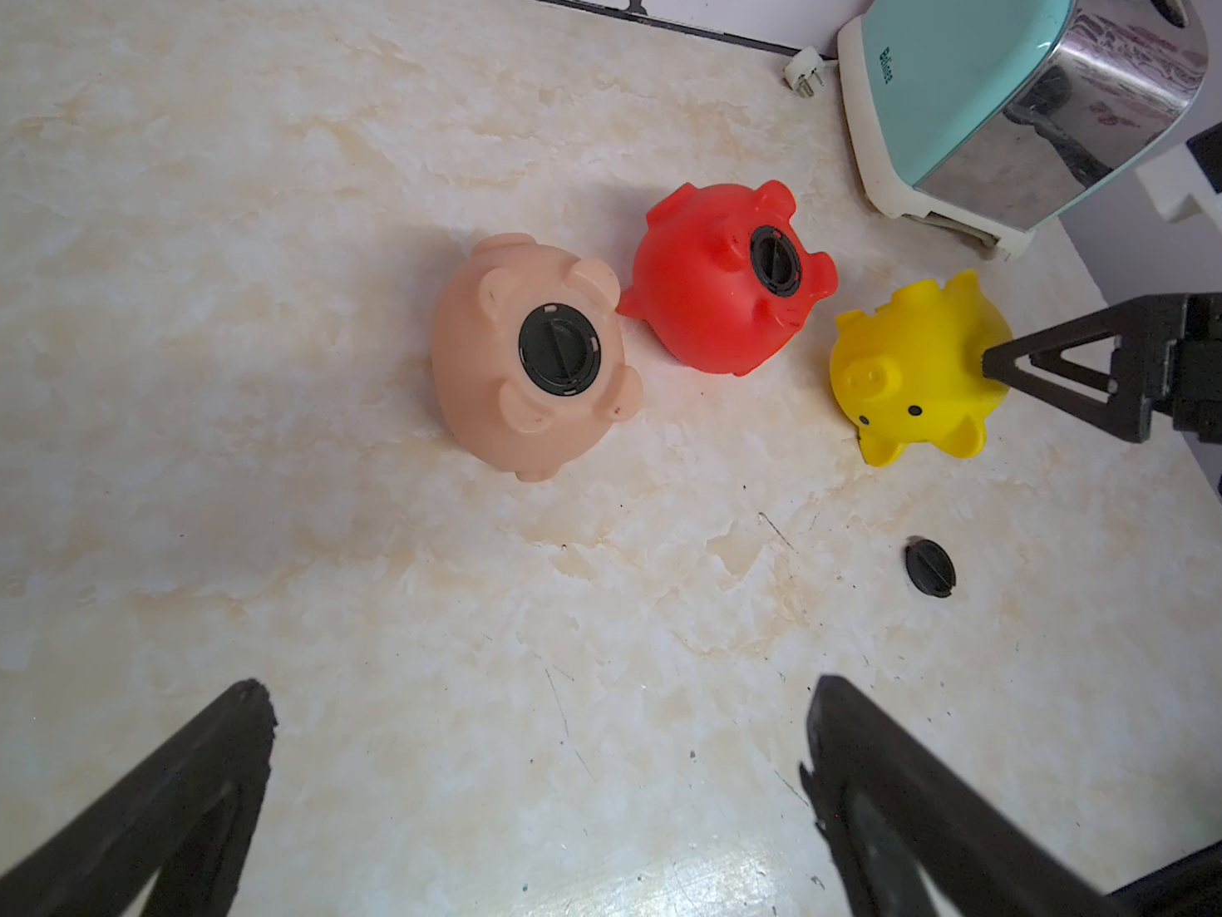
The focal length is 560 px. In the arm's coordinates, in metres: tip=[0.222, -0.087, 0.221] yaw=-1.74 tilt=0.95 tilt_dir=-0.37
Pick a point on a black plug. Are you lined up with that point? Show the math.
Black plug: pixel (559, 347)
Going straight down, the gripper lands at: (424, 698)
Gap right in the image ≈ 0.045 m
Gap up in the image ≈ 0.143 m
Image right, in the arm's axes = (cos(yaw), sin(yaw)) = (cos(-1.74), sin(-1.74)) = (-0.168, -0.986)
Image up, in the arm's axes = (-sin(yaw), cos(yaw)) = (0.986, -0.168)
Move = gap right × image right + gap up × image up = 0.045 × (-0.168, -0.986) + 0.143 × (0.986, -0.168) = (0.133, -0.068) m
Goal = tip + move = (0.222, -0.087) + (0.133, -0.068) = (0.355, -0.155) m
Length of the move = √(0.133² + (-0.068)²) = 0.149 m
Lined up (within 0.02 m)? 0.149 ≥ 0.02, so no
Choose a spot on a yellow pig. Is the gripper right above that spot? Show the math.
Yellow pig: pixel (906, 359)
Going straight down, the gripper lands at: (424, 698)
Gap right in the image ≈ 0.295 m
Gap up in the image ≈ 0.186 m
Image right, in the arm's axes = (cos(yaw), sin(yaw)) = (cos(-1.74), sin(-1.74)) = (-0.168, -0.986)
Image up, in the arm's axes = (-sin(yaw), cos(yaw)) = (0.986, -0.168)
Move = gap right × image right + gap up × image up = 0.295 × (-0.168, -0.986) + 0.186 × (0.986, -0.168) = (0.134, -0.322) m
Goal = tip + move = (0.222, -0.087) + (0.134, -0.322) = (0.356, -0.409) m
Length of the move = √(0.134² + (-0.322)²) = 0.349 m
Lined up (within 0.02 m)? 0.349 ≥ 0.02, so no
